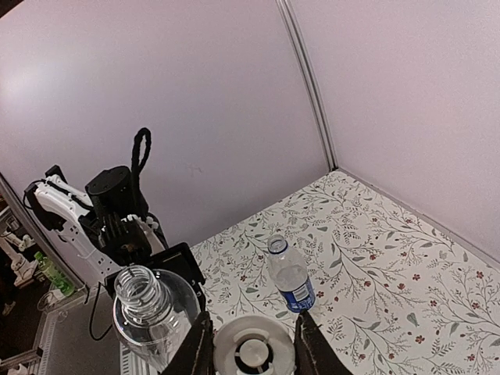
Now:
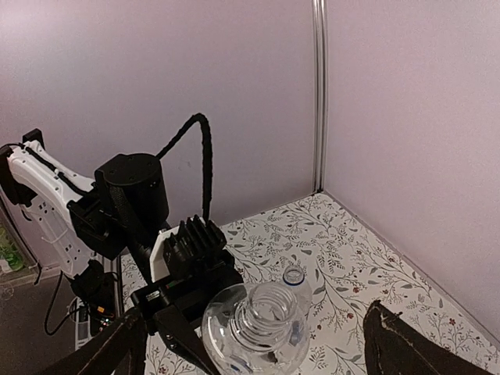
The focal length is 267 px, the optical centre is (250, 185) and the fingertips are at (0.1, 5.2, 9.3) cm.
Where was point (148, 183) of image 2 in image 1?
[118, 189]
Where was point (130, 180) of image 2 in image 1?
[104, 189]
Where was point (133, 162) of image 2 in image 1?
[110, 174]
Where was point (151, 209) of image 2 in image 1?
[127, 210]
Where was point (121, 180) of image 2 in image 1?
[98, 190]
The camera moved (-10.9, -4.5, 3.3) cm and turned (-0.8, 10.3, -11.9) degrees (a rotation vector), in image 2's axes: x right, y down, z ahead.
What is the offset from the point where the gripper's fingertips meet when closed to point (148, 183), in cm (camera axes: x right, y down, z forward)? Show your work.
In image 1: (118, 189)
Lens distortion: too large to triangulate
Depth by eye ≈ 22.0 cm
Right of the camera ≈ -8.9 cm
Down from the camera ≈ -0.2 cm
From the fingertips = (right, down, depth) - fingertips = (-8.9, -0.2, 22.0) - (0.1, 5.2, 9.3) = (-9.0, -5.4, 12.7) cm
Would closing now pinch that exact spot? no
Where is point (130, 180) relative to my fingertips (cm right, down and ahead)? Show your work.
In image 1: (104, 189)
Lens distortion: too large to triangulate
Depth by eye ≈ 21.5 cm
Right of the camera ≈ -10.4 cm
Down from the camera ≈ -0.4 cm
From the fingertips = (right, down, depth) - fingertips = (-10.4, -0.4, 21.5) - (0.1, 5.2, 9.3) = (-10.5, -5.6, 12.2) cm
Would closing now pinch that exact spot? no
